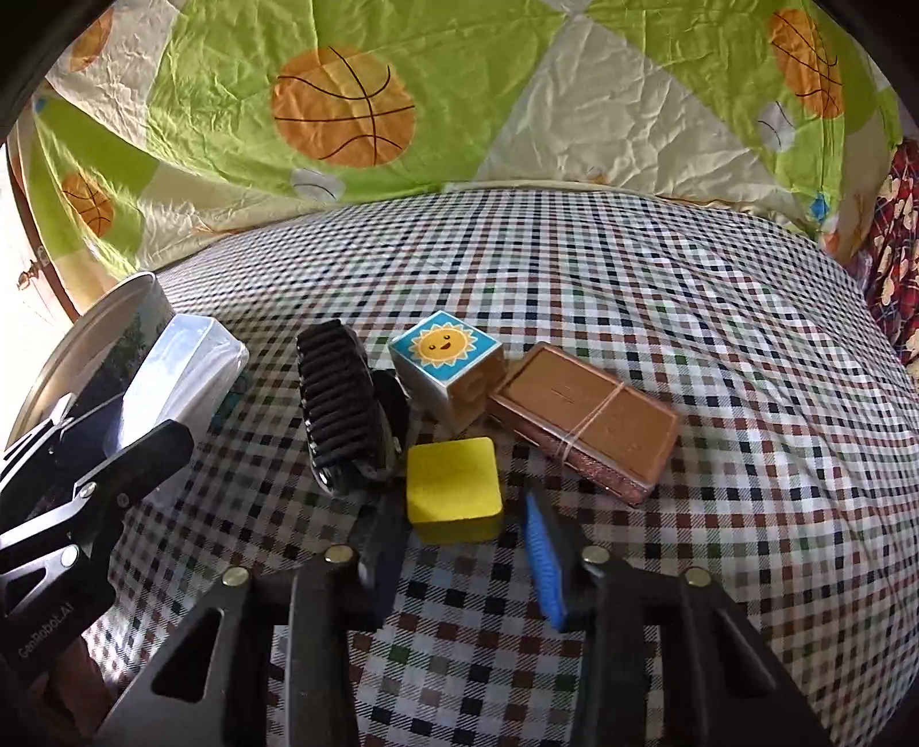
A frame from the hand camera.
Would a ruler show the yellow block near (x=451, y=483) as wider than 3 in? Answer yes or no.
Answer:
no
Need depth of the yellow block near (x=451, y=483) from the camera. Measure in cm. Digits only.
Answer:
10.8
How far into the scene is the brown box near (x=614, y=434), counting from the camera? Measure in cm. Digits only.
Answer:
12.0
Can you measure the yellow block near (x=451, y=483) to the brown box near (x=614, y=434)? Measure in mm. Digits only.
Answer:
61
